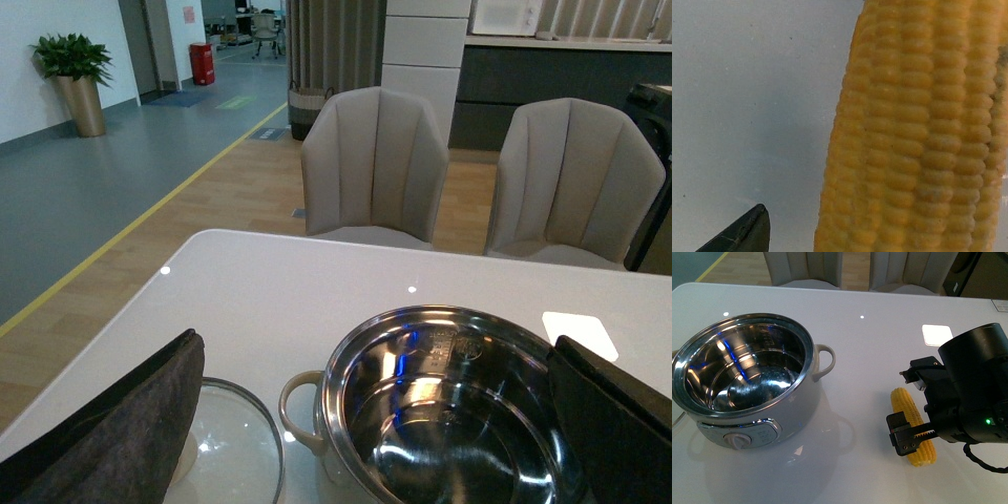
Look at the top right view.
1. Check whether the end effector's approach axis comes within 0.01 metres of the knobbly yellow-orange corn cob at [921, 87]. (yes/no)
No.
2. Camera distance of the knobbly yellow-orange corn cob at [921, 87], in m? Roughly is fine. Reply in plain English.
The z-distance from the camera to the knobbly yellow-orange corn cob at [921, 87] is 0.09 metres.
